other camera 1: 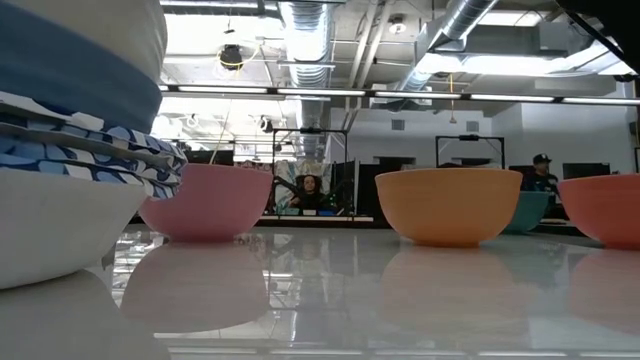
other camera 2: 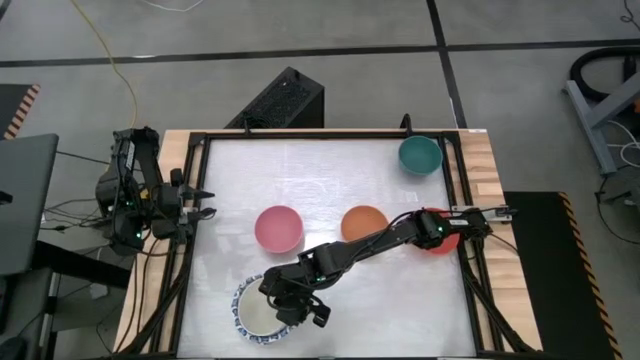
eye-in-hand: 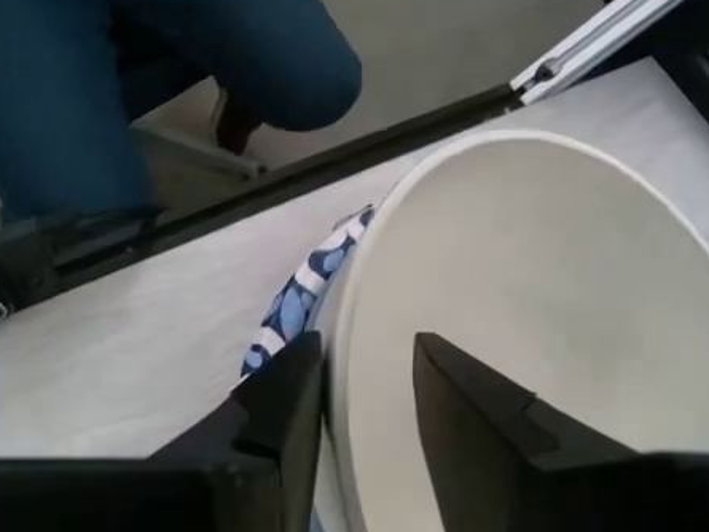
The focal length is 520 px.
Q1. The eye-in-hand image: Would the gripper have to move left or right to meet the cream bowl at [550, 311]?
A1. right

